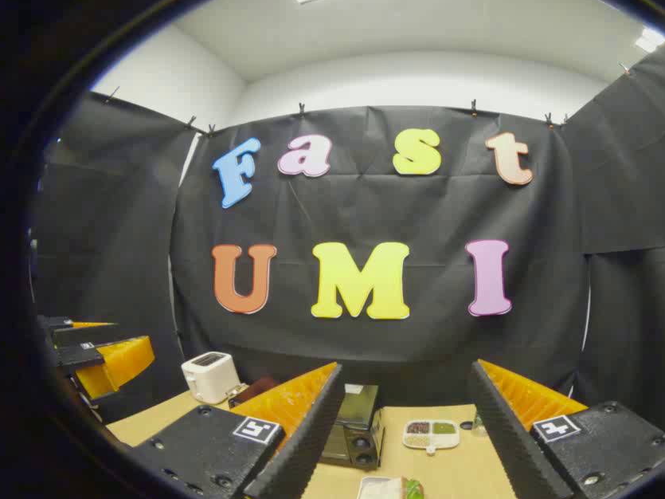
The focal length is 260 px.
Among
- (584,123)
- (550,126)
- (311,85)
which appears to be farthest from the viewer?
(311,85)

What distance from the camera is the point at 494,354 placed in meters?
0.70

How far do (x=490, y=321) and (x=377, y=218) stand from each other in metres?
0.58

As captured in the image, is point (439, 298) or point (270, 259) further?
point (270, 259)

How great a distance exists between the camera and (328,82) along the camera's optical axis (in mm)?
1168

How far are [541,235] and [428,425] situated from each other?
33.84 inches

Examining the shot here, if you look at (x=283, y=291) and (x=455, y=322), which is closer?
(x=455, y=322)

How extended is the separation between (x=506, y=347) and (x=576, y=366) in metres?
0.39

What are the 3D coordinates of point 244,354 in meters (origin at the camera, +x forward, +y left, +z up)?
(0.944, 0.396, -0.473)

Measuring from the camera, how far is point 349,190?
0.95 metres

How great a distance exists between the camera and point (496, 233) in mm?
765

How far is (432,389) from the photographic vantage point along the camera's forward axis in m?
0.74

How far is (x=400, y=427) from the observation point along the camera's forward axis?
56.3cm

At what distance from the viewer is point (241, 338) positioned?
0.96 metres

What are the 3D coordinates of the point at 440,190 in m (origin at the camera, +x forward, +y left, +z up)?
(0.857, -0.386, 0.251)

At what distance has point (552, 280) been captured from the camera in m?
0.67

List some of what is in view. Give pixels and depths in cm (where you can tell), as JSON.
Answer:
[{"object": "oven", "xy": [354, 435], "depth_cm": 38.9}, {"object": "food", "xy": [387, 497]}, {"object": "white compartment dish", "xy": [431, 435], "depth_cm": 48.5}]

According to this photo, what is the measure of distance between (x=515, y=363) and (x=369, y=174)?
98.8 centimetres
